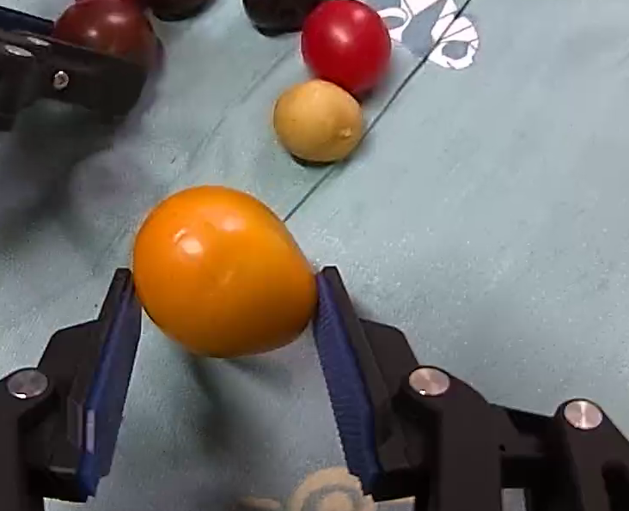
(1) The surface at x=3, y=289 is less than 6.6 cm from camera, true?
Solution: no
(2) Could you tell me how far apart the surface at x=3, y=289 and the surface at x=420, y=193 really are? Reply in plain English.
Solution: It comes to 14.4 cm.
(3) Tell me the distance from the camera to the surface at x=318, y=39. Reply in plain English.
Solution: Somewhere near 15.7 cm.
